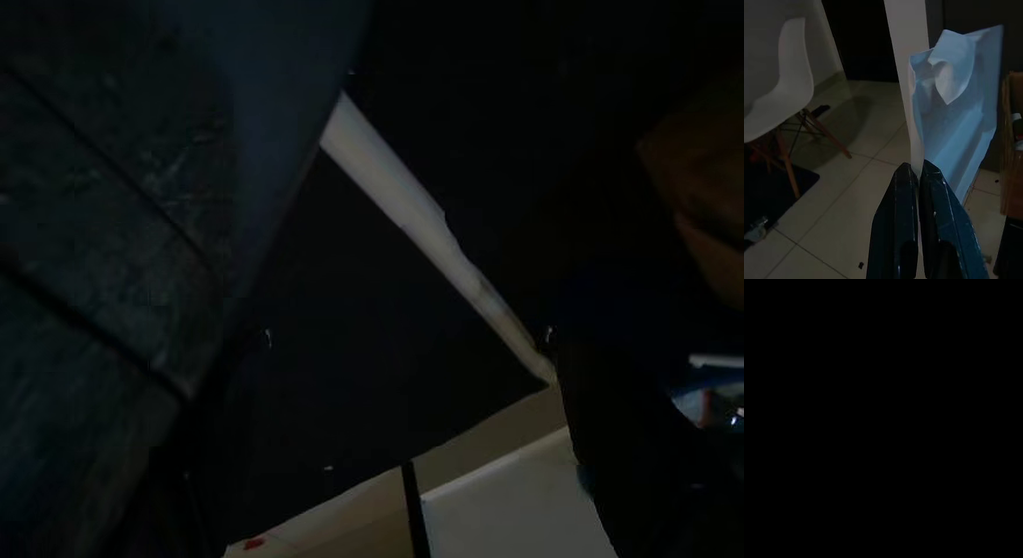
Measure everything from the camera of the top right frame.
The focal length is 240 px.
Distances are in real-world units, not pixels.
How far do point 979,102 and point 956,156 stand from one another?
0.189 feet

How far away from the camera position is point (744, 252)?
1052mm

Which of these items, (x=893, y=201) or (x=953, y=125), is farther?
(x=953, y=125)

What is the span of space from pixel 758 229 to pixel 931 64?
124.4 centimetres

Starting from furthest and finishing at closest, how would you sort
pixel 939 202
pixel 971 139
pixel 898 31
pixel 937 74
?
1. pixel 898 31
2. pixel 971 139
3. pixel 937 74
4. pixel 939 202

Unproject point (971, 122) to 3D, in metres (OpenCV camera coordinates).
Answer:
(0.059, -0.011, 0.156)

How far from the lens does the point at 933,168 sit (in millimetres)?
87

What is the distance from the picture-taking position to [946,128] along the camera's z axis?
0.13 m

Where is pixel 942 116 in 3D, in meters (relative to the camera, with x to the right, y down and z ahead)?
(0.032, -0.012, 0.127)

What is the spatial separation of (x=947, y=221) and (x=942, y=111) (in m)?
0.07

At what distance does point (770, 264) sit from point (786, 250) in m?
0.07

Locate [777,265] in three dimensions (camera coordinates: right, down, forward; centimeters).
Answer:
(-41.4, 49.5, 95.8)

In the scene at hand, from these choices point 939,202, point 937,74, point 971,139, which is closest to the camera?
point 939,202

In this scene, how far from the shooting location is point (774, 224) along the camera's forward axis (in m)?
1.15

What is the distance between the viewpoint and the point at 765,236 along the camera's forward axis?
1.11m

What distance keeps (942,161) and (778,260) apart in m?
1.06

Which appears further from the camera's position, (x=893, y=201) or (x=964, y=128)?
(x=964, y=128)

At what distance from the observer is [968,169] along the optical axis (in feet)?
0.55

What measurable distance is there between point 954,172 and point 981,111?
0.195 feet

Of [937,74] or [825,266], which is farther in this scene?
[825,266]

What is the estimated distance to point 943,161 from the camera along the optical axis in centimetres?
13.0

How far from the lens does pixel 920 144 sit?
0.09 meters

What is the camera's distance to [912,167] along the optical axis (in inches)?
3.71
